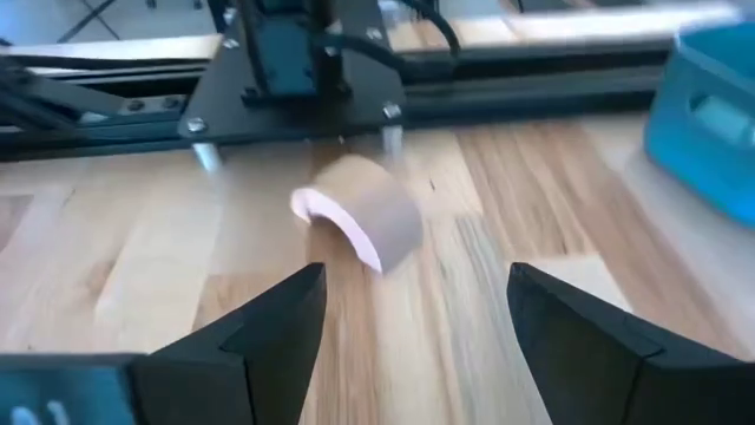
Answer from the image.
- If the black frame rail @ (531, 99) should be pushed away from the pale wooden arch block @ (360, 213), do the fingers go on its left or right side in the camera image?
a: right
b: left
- b: left
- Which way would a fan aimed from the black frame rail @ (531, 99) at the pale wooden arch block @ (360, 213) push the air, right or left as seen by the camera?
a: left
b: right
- a: left
